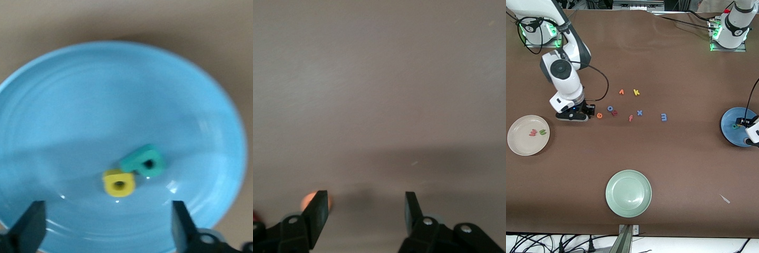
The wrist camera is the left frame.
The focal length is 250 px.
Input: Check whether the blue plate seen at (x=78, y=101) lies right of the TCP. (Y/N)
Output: N
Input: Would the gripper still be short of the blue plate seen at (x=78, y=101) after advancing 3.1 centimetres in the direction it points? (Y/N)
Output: N
